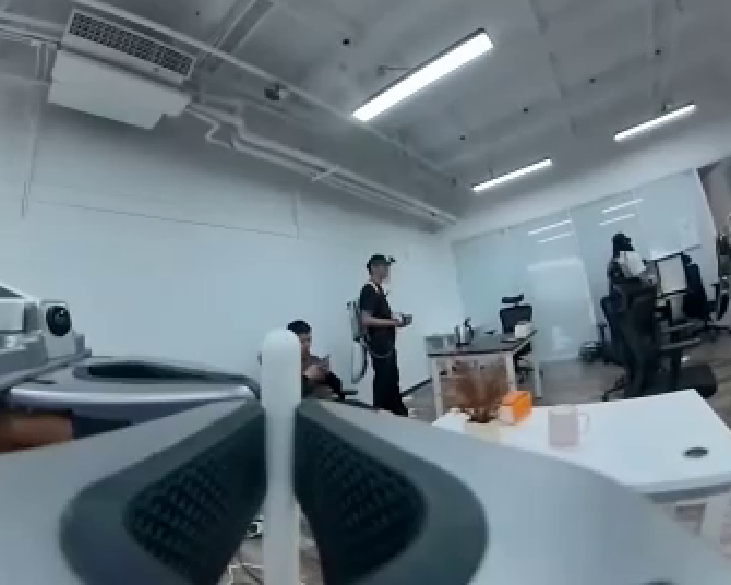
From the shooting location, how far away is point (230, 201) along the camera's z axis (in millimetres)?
2800

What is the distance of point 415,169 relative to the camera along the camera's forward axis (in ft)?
17.716

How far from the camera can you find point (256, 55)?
2.407 meters

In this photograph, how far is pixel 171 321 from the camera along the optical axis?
2255 millimetres

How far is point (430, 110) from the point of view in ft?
13.409

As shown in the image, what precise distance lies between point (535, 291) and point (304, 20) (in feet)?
17.258

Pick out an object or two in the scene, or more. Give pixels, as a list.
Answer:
- toothbrush [278, 511]

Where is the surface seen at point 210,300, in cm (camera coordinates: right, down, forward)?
(-127.7, 9.2, 256.0)

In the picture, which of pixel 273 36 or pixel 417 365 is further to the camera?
pixel 417 365

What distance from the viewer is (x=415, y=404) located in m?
4.262

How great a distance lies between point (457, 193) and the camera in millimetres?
6312

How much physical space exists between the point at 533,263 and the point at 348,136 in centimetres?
375.8

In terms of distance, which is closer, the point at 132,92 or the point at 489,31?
the point at 132,92

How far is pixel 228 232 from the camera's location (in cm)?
275.7

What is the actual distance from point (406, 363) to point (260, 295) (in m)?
2.640

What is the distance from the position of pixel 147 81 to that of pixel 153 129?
74.1 cm

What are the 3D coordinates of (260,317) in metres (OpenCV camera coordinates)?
(-0.950, 0.250, 2.955)

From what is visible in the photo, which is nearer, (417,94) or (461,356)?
(461,356)
